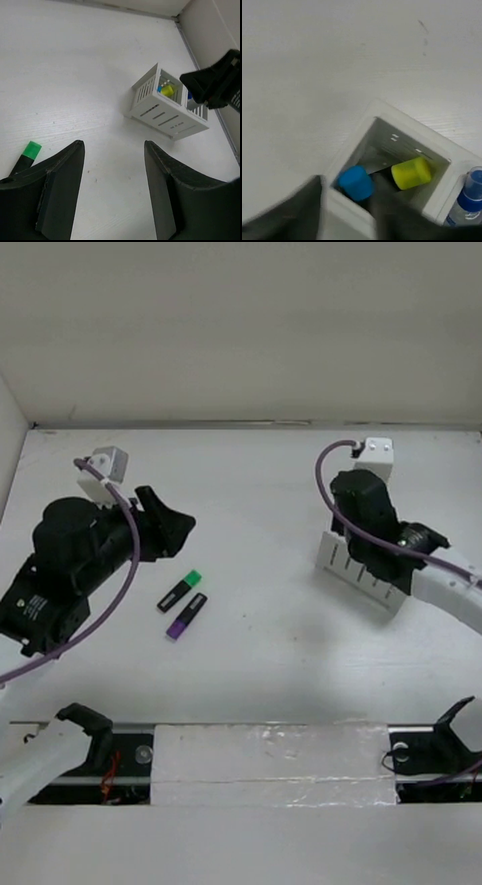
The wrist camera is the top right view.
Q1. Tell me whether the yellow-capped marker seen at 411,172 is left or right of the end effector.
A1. right

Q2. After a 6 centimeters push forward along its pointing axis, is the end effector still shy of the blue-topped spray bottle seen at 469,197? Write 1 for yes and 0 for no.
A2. 0

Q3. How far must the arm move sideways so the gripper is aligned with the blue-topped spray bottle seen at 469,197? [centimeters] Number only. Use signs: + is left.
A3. -9.8

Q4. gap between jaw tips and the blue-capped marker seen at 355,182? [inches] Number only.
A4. 3.2

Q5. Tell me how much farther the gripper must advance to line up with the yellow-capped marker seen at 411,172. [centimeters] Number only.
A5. 6.0

